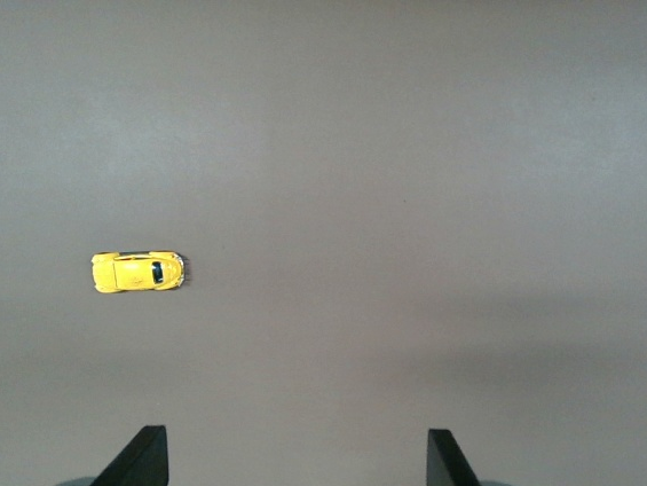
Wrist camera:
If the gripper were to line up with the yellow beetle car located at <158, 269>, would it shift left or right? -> Left, that's it.
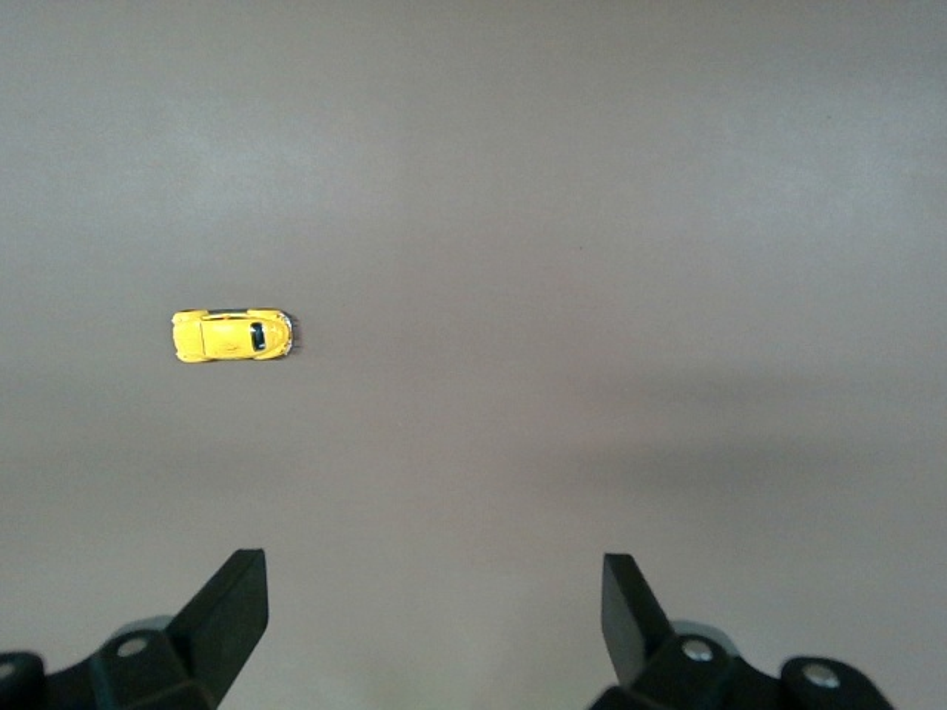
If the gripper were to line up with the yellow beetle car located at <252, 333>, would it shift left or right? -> Left, that's it.
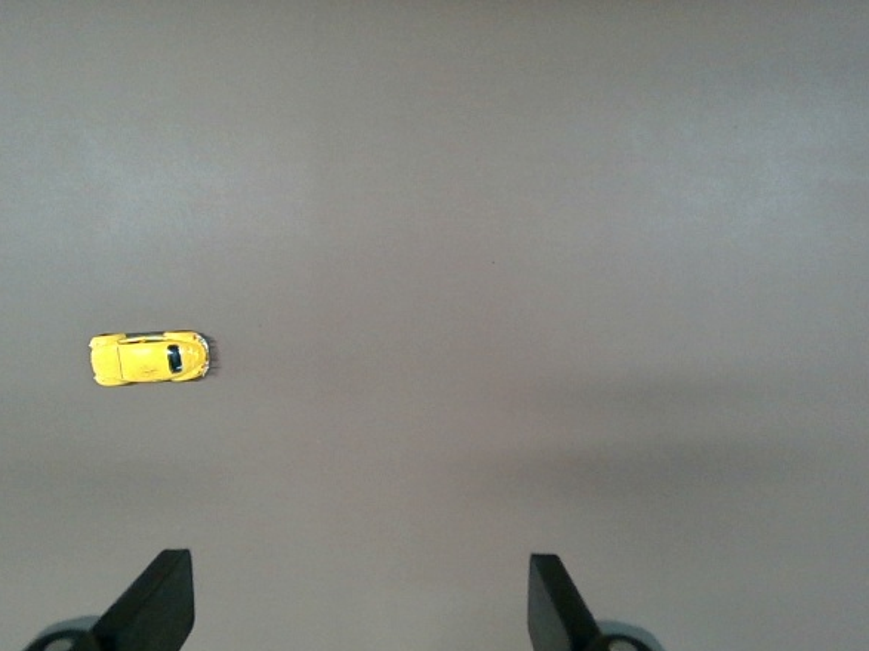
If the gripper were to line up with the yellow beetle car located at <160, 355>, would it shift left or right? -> Left, that's it.
